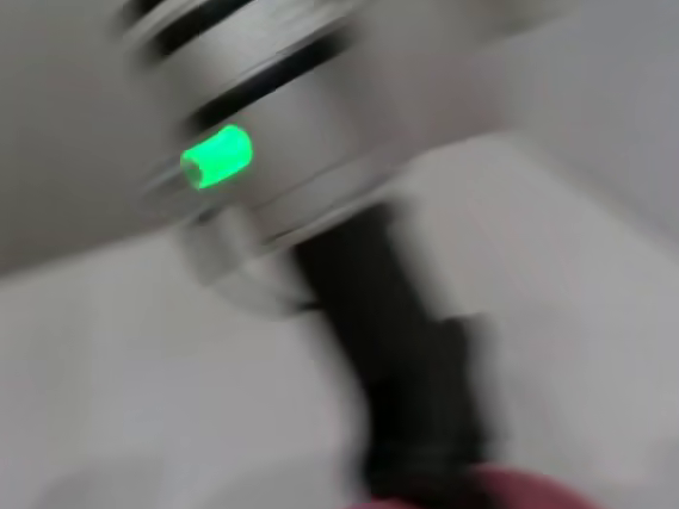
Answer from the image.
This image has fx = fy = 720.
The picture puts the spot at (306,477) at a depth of 17.2 in.
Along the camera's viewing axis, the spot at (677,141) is 19.2 in out.
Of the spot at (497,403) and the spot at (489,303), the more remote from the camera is the spot at (489,303).
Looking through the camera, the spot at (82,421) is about 19.8 in away.
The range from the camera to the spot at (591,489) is 15.8 in.
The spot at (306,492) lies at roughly 16.8 in from the camera.
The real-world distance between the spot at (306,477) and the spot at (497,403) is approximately 5.1 in.
